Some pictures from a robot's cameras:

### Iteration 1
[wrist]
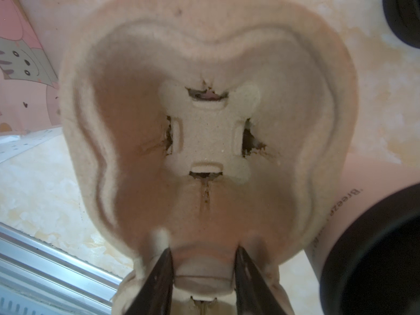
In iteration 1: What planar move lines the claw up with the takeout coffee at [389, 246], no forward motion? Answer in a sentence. Before approaching the takeout coffee at [389, 246], the arm must first move 3 in to the right and 1 in up.

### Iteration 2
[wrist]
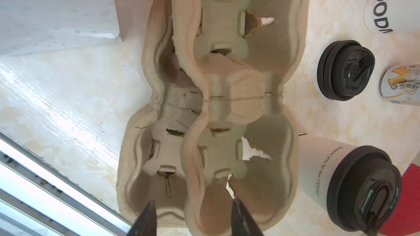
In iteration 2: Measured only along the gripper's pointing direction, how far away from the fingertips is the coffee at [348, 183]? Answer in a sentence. Along the tool axis, the coffee at [348, 183] sits beyond the tool tip by 3 in.
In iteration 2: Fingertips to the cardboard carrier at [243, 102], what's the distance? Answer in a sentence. Measured at the fingertips, my distance to the cardboard carrier at [243, 102] is 3 in.
